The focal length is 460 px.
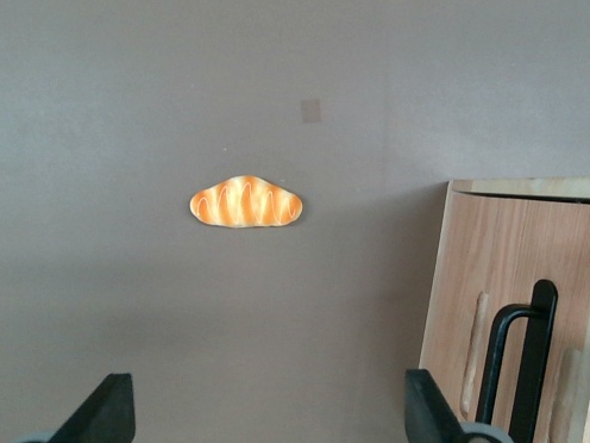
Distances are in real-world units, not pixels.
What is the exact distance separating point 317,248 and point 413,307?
146 mm

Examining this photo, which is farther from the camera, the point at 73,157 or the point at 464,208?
the point at 73,157

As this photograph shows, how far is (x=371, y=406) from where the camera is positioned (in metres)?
0.602

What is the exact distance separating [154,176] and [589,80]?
0.562m

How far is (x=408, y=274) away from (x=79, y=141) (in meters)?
0.450

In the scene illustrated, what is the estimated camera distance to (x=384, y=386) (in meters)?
0.600

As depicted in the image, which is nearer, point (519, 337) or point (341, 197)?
point (519, 337)

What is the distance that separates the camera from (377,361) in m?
0.598

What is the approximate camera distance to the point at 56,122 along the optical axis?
1.900 ft

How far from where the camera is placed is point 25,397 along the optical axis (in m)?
0.606

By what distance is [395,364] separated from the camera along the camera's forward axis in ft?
1.963

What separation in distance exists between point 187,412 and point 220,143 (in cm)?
34.9

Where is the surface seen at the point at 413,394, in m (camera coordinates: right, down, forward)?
(0.035, 0.051, 0.137)

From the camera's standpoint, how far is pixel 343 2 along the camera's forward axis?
564 mm

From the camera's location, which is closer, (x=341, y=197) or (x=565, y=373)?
(x=565, y=373)

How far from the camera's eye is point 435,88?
1.875ft

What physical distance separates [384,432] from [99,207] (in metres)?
0.468

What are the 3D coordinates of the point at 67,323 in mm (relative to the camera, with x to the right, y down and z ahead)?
(-293, 131, 598)

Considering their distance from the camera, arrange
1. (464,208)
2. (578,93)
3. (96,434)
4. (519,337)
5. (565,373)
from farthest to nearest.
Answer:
1. (578,93)
2. (464,208)
3. (519,337)
4. (565,373)
5. (96,434)

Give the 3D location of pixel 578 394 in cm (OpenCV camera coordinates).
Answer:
(17.0, 10.3, 27.5)

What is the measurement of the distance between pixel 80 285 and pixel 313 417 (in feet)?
1.133

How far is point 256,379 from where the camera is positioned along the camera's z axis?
0.601m

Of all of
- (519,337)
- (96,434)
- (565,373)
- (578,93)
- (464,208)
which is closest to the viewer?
(96,434)
